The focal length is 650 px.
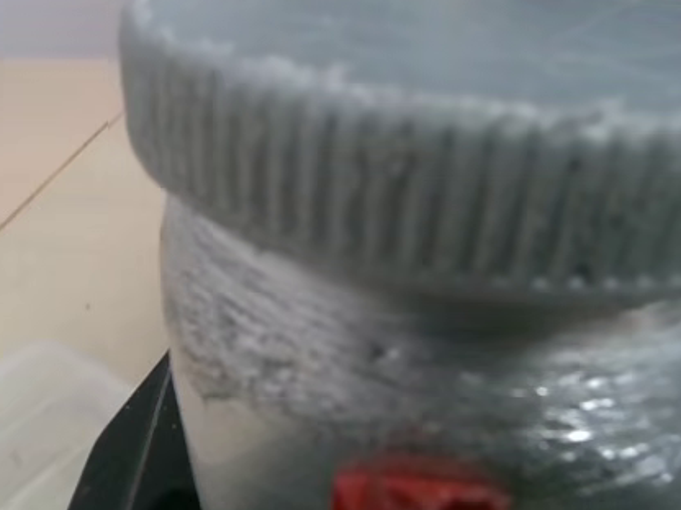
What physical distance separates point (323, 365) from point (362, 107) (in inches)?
0.88

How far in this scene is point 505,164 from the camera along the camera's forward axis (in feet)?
0.144

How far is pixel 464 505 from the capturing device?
54 millimetres

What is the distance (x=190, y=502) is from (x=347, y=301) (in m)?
0.027

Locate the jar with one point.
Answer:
[447, 366]

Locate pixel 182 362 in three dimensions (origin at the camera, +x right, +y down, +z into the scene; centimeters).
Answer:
(-1.5, 1.0, 5.9)

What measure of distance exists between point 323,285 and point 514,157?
0.019 metres

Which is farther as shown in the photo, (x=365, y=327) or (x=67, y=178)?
(x=67, y=178)

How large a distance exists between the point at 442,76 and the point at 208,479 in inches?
1.61

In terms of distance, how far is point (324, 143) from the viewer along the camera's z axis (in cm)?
4.6

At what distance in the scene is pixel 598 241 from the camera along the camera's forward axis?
46 mm

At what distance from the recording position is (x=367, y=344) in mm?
53

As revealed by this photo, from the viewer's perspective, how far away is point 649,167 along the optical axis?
44 mm

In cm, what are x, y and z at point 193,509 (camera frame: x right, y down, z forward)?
(-1.4, 2.5, 6.1)

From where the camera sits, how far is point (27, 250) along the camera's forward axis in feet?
1.102

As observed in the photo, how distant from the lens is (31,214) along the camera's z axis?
14.50 inches

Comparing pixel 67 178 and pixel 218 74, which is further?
pixel 67 178
